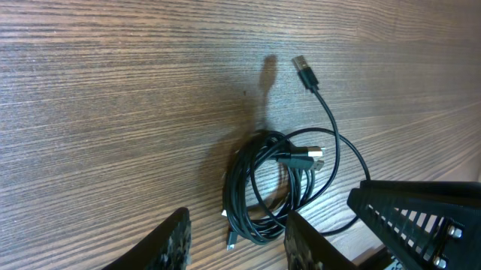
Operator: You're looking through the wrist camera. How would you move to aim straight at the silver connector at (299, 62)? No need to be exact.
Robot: 6 centimetres right / 3 centimetres up
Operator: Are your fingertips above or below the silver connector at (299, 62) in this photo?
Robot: below
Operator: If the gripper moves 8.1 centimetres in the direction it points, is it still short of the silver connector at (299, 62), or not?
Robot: yes
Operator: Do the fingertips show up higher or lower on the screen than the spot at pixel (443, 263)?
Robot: higher
